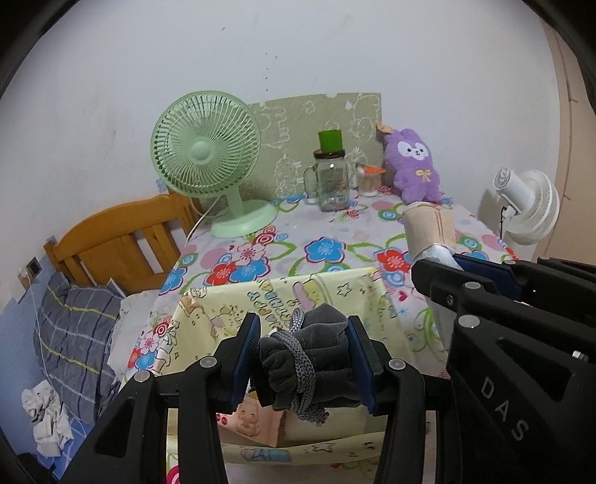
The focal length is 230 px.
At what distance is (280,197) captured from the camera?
0.63 m

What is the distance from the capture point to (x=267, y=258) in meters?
0.41

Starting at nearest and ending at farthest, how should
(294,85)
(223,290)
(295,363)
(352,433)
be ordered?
(295,363)
(352,433)
(223,290)
(294,85)

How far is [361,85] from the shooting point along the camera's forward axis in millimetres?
455

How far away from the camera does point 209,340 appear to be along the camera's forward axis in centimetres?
22.3

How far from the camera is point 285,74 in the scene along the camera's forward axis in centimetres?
43.3

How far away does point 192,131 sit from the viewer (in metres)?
0.31

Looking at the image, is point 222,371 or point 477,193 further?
point 477,193

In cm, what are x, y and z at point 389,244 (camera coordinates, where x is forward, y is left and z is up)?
(38.7, -15.8, 2.8)

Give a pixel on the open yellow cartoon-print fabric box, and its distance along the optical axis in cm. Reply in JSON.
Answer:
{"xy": [283, 298], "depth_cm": 21.3}

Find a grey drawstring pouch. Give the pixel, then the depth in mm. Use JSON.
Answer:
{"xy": [317, 357], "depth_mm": 91}

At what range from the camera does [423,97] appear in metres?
0.46

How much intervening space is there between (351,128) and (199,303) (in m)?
0.56

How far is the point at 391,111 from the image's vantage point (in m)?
0.49

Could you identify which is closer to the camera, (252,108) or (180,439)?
(180,439)

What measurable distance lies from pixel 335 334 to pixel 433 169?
1.860 ft

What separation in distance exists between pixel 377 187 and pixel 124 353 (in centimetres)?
72.2

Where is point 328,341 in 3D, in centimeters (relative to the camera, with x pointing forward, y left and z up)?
(10.0, -1.3, -3.7)

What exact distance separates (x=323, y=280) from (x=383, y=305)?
2.28 inches
